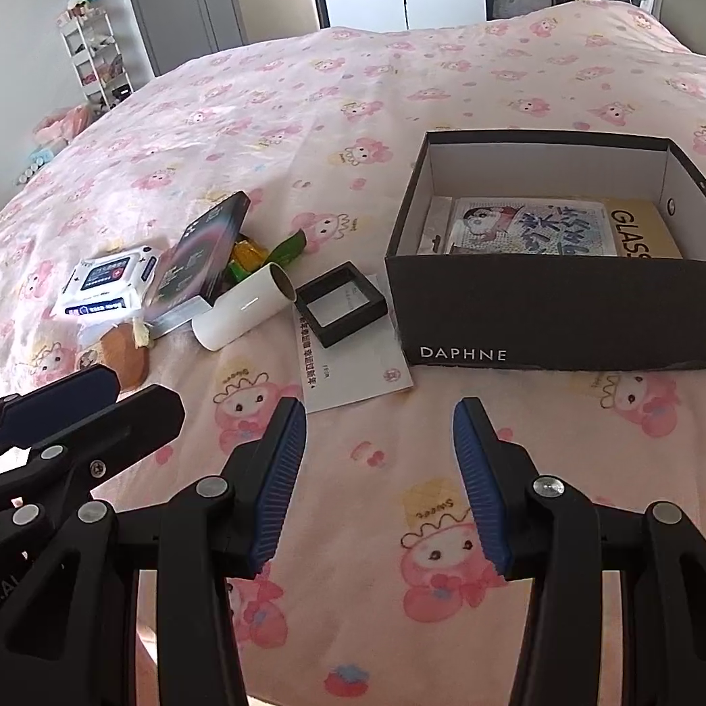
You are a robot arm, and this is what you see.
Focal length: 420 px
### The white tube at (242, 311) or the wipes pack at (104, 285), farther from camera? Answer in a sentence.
Comparing the white tube at (242, 311) with the wipes pack at (104, 285), the object at greater depth is the wipes pack.

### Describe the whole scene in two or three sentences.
A pink patterned cloth covers a wide, bed-like surface, with an open dark box on the right and a group of small items on the left. The items include a white tube, a black square frame on a sheet of paper, and a white and blue pack. Black gripper parts with blue ridged pads reach in from the bottom.

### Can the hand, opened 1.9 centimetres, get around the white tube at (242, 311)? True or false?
false

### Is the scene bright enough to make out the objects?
Yes, the scene is well lit and the objects are easy to see.

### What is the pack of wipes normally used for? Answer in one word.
Cleaning

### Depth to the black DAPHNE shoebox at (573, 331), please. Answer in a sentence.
The depth of the black DAPHNE shoebox at (573, 331) is 29.1 centimetres.

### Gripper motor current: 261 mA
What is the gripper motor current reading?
261 mA

